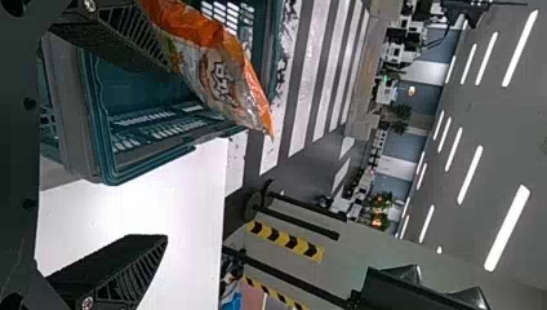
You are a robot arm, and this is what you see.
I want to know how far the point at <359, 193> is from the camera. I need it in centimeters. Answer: The camera is 992.3 cm from the point at <359, 193>.
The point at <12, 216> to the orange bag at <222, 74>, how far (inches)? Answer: My estimate is 8.7 in.
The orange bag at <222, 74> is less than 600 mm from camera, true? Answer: yes
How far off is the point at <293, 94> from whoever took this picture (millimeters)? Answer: About 3032 mm from the camera.
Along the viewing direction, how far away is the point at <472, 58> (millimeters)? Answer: Looks like 8481 mm.
